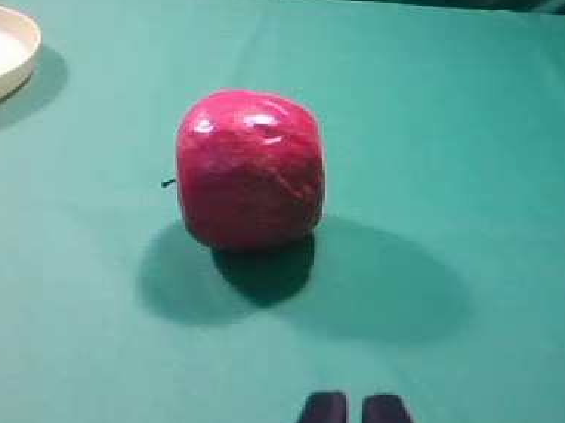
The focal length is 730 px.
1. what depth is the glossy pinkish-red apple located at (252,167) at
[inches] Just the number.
12.9
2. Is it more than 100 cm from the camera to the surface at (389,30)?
no
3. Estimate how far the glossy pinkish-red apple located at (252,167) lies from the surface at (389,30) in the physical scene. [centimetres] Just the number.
34.2
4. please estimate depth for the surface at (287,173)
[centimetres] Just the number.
33.3
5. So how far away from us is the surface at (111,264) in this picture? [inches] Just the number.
14.6
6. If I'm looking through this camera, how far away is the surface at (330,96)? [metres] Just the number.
0.523
